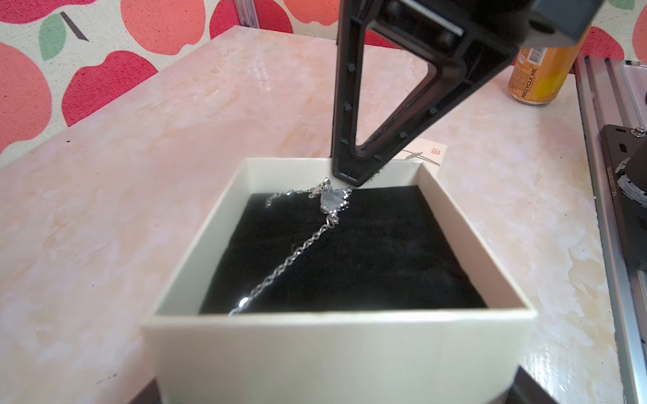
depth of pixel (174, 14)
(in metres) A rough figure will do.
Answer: 0.60 m
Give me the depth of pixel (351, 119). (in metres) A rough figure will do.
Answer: 0.11 m
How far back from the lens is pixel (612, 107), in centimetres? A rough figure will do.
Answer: 38 cm
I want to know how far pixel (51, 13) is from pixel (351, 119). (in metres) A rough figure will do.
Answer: 0.59 m
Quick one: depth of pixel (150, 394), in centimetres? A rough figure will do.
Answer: 7 cm
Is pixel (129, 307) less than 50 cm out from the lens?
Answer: yes
